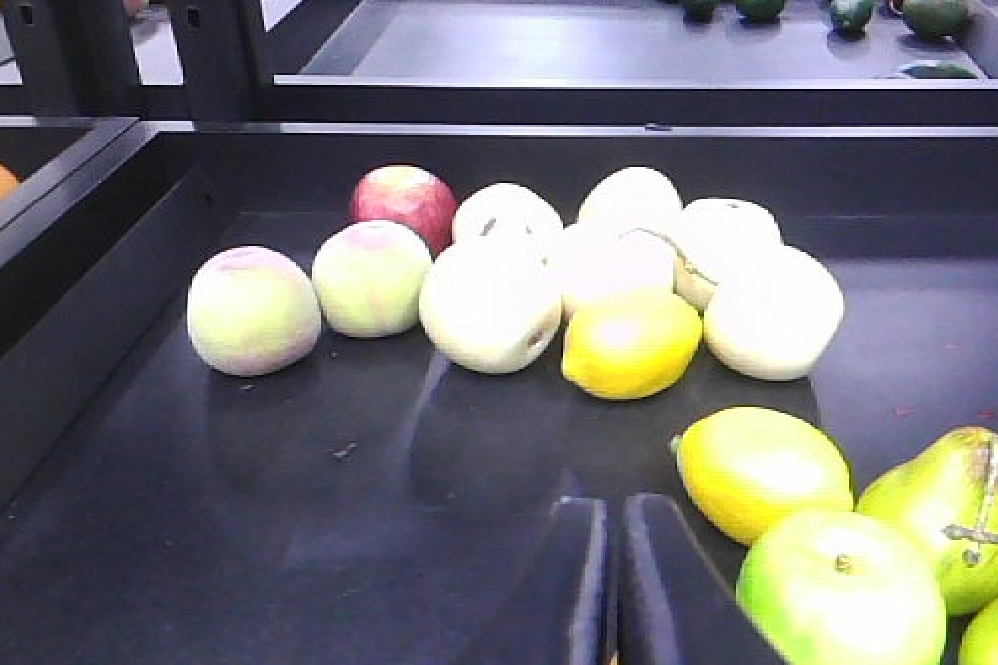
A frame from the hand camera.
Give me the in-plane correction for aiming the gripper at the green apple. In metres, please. Right by 0.088 meters / down by 0.156 meters.
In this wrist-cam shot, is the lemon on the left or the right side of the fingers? Right.
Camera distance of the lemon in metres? Roughly 0.559 meters.
